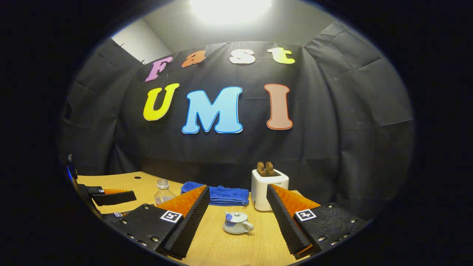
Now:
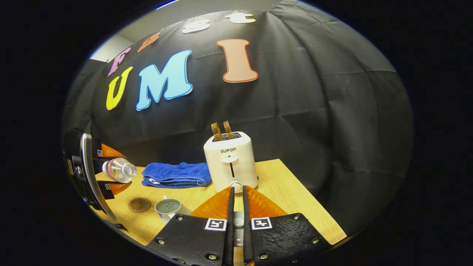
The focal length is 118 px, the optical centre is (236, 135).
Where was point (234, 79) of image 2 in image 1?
[275, 126]
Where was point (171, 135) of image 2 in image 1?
[215, 162]
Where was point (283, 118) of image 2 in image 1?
[306, 161]
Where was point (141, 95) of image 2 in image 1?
[189, 120]
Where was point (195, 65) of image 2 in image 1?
[245, 106]
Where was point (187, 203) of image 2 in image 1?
hidden
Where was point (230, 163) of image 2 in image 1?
hidden
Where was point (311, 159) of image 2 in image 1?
[320, 191]
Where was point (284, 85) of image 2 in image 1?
[311, 134]
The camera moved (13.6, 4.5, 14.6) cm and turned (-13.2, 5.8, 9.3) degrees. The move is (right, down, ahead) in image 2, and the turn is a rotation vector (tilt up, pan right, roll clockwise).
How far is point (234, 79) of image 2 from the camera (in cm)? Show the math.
In image 1: (275, 126)
Lens distortion: too large to triangulate
Depth: about 46.3 cm
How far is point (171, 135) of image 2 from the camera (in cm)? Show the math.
In image 1: (215, 162)
Lens distortion: too large to triangulate
Depth: about 47.9 cm
